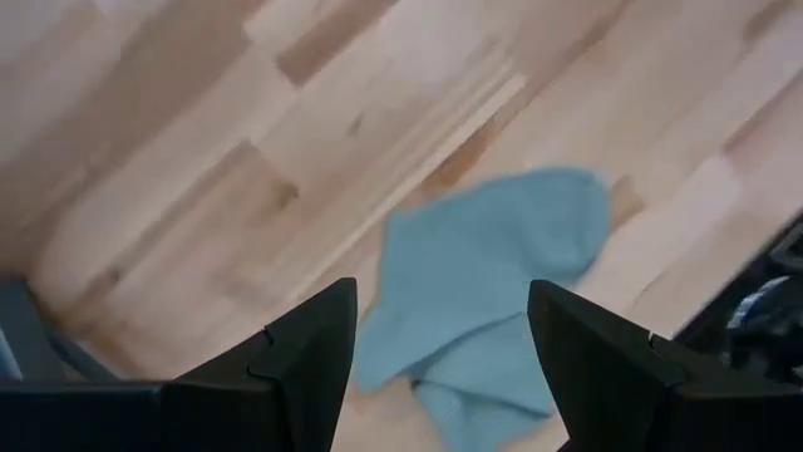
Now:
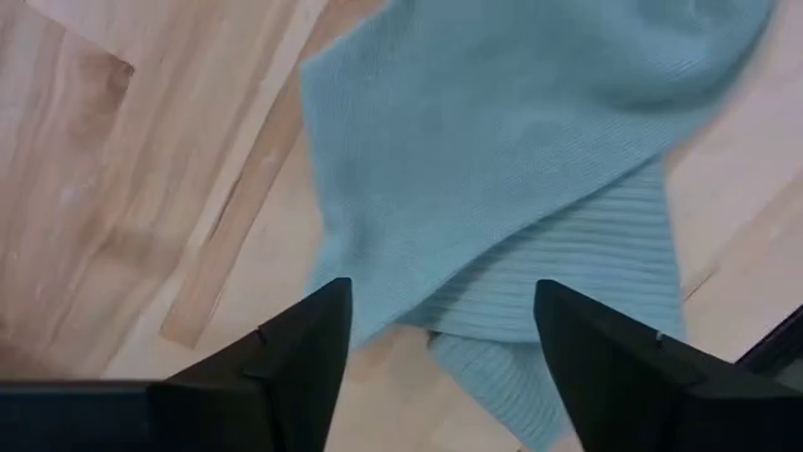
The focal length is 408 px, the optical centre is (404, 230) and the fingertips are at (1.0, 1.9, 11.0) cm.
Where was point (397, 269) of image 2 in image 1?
[410, 336]
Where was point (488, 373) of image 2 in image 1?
[448, 409]
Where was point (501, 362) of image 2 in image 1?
[456, 403]
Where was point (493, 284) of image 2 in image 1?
[460, 357]
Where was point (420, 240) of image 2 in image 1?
[427, 323]
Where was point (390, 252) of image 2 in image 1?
[409, 326]
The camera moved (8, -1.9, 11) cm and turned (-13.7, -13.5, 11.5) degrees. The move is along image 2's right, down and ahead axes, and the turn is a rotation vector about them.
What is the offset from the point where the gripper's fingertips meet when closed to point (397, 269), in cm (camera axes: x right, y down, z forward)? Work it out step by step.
Same point in image 1: (410, 336)
Lens distortion: small
Corrected for the turn = (410, 336) rotated by (13.7, 13.5, -11.5) degrees = (518, 225)
Disparity in x = 518 - 397 = 121 px
Pixels from centre = 518 - 404 = 114 px
Depth = (focal length * move right - pixels from centre * move ahead) / disparity = (408 * 8 - 114 * 11) / 121 = (3264 - 1254) / 121 = 2010 / 121 = 16.6 cm
Right of the camera = (x - centre x) * depth / focal length = (397 - 404) * 16.6 / 408 = -0.3 cm
Down from the camera = (y - centre y) * depth / focal length = (269 - 230) * 16.6 / 408 = 1.6 cm
Offset = (right, down, depth) - fingertips = (-0.3, 1.6, 16.6) - (1.0, 1.9, 11.0) = (-1.3, -0.3, 5.6) cm
Is that point where the fingertips would close? no
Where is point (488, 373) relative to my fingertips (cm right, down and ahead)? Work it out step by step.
Same point in image 1: (448, 409)
Lens distortion: small
Corrected for the turn = (448, 409) rotated by (13.7, 13.5, -11.5) degrees = (568, 288)
Disparity in y = 288 - 373 = -85 px
Pixels from centre = 288 - 230 = 58 px
Depth = (focal length * move down - pixels from centre * move ahead) / disparity = (408 * (-1.9) - 58 * 11) / (-85) = (-775.2 - 638) / (-85) = -1413.2 / (-85) = 16.6 cm
Right of the camera = (x - centre x) * depth / focal length = (488 - 404) * 16.6 / 408 = 3.4 cm
Down from the camera = (y - centre y) * depth / focal length = (373 - 230) * 16.6 / 408 = 5.8 cm
Offset = (right, down, depth) - fingertips = (3.4, 5.8, 16.6) - (1.0, 1.9, 11.0) = (2.4, 3.9, 5.6) cm
Is that point where the fingertips would close? no
